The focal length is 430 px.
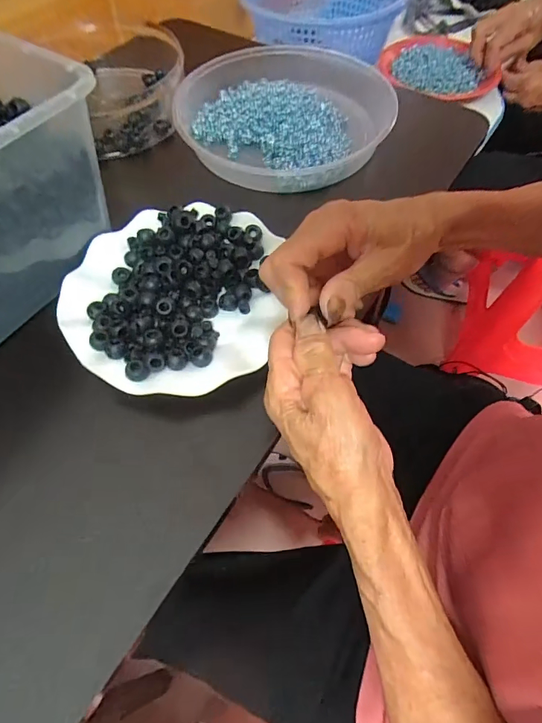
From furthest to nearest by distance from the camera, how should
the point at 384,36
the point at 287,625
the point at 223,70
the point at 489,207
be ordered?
1. the point at 384,36
2. the point at 223,70
3. the point at 287,625
4. the point at 489,207

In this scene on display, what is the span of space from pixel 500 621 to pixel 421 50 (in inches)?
30.55

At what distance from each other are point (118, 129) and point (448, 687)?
547mm

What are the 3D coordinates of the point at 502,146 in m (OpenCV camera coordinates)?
(0.405, -0.376, 0.727)

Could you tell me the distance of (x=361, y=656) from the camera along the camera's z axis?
0.35m

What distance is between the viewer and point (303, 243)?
9.93 inches

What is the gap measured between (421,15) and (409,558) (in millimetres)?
930

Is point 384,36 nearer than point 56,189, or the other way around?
point 56,189

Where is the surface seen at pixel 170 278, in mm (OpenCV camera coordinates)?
(-77, -64, 331)

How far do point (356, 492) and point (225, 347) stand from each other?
15.3cm

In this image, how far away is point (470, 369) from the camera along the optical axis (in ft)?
3.35

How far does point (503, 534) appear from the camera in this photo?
267 mm

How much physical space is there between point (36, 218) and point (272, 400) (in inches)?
8.47

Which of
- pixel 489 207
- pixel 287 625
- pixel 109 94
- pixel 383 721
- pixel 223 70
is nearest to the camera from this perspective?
pixel 489 207

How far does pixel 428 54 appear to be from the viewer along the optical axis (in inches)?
25.73

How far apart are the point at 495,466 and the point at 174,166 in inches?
20.38

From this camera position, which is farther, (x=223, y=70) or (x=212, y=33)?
(x=212, y=33)

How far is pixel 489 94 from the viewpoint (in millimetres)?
642

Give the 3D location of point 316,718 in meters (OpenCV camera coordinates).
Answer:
(0.039, 0.310, 0.376)

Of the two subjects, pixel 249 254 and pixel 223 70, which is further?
pixel 223 70

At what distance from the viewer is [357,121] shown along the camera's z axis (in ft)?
1.56

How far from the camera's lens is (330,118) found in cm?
46.4

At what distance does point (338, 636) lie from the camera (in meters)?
0.37
